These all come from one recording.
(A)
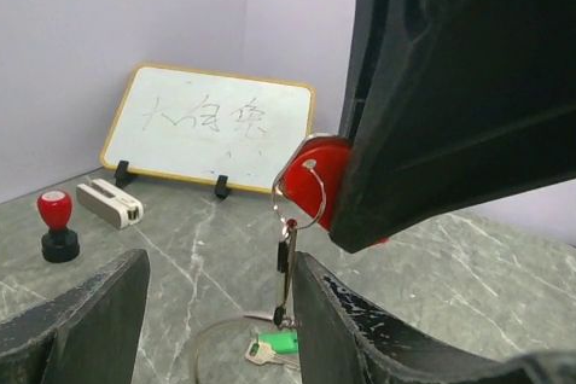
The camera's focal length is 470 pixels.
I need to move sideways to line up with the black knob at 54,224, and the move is 202 mm left.
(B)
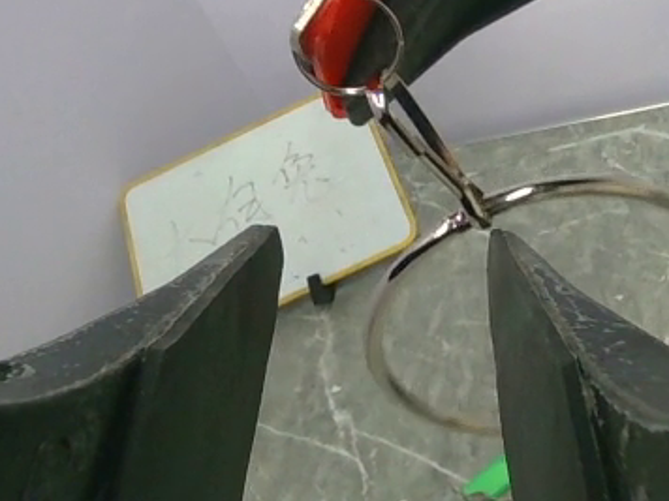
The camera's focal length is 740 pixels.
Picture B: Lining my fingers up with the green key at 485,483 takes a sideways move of 47 mm right.
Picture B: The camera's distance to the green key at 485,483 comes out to 490 mm.
